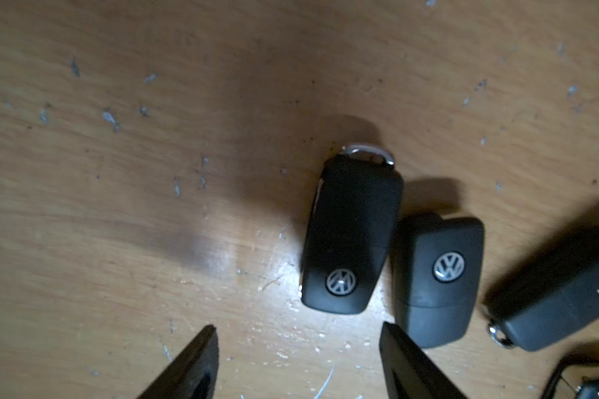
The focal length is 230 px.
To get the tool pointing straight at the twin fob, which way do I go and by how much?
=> 6.0 cm right, 1.9 cm up
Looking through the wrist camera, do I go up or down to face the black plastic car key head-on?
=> up
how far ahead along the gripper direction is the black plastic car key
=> 1.2 cm
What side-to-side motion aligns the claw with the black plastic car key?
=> 2.1 cm right
